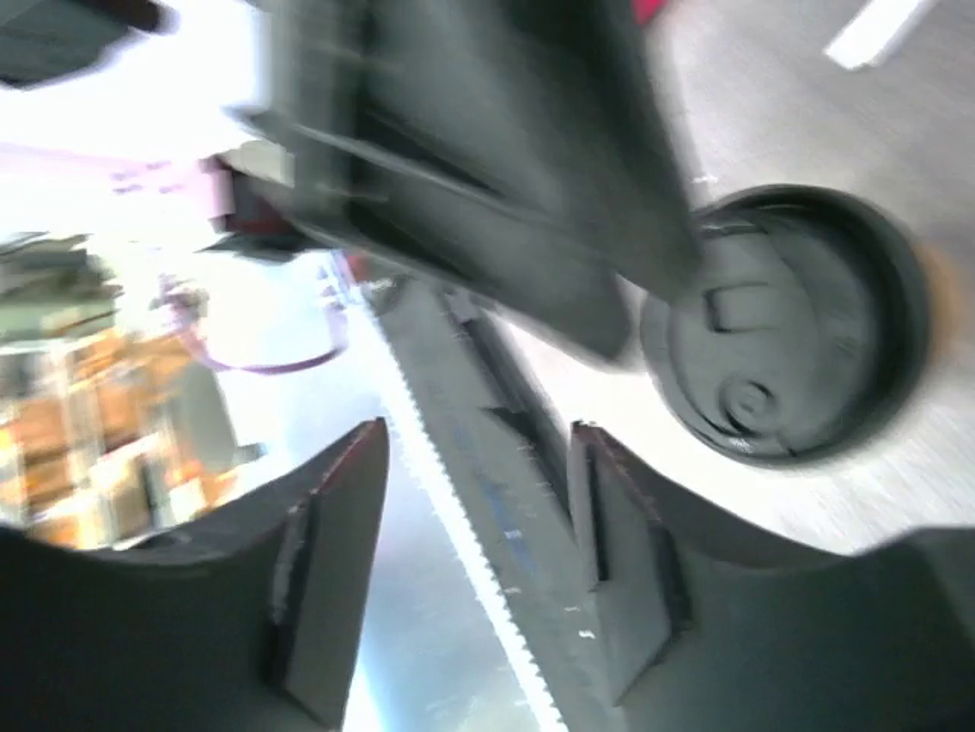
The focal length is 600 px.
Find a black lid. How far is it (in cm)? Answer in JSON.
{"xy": [789, 349], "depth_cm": 16.7}
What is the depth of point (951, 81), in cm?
21.3
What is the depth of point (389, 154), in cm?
12.1
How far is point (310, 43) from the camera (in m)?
0.109
